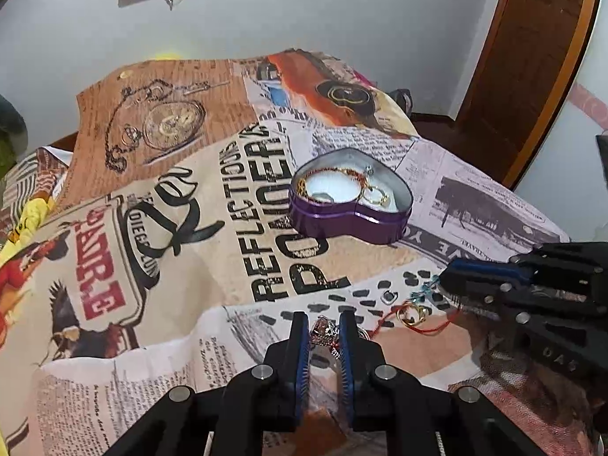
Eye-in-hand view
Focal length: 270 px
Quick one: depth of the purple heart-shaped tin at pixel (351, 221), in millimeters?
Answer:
208
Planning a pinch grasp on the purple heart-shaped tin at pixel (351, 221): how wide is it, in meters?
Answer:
0.10
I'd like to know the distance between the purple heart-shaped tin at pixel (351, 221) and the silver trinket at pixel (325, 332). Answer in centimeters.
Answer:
9
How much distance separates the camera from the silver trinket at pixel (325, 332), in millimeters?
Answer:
155
